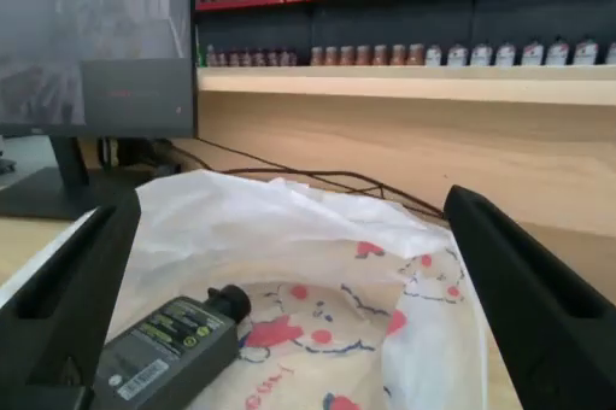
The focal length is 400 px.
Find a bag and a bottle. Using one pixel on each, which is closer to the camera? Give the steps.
Bag: pixel (362, 329), depth ≈ 32.4 cm
Bottle: pixel (169, 355), depth ≈ 26.6 cm
Comparison: 26.6 < 32.4
Closer to the camera: bottle
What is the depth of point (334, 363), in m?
0.296
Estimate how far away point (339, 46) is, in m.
1.810
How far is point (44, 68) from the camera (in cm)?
55.2
